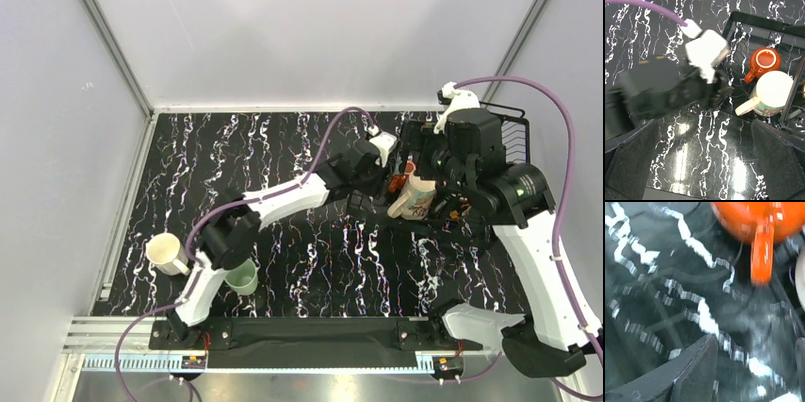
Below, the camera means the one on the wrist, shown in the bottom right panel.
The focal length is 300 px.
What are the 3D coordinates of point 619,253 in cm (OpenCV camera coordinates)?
(-6.8, -3.9, 25.9)

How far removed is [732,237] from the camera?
0.853ft

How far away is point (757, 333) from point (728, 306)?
3.4 cm

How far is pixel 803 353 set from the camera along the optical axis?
0.424ft

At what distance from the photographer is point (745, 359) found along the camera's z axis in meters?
0.248

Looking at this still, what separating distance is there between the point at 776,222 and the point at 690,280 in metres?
0.097

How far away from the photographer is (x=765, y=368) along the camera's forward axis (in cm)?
24.7

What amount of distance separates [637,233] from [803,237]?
14.3 centimetres

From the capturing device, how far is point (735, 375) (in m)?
0.247

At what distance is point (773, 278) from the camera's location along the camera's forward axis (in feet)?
0.839

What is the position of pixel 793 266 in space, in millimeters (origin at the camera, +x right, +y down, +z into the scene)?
(79, -32, 257)

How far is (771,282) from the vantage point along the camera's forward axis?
255 mm

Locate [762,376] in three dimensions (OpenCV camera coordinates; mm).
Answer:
(49, 63, 247)

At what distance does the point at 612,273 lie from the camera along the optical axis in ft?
0.843

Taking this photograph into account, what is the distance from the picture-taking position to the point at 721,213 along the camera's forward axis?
0.204 m

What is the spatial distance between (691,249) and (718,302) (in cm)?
5.0

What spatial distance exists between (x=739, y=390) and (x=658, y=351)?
73mm

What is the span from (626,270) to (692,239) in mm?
60
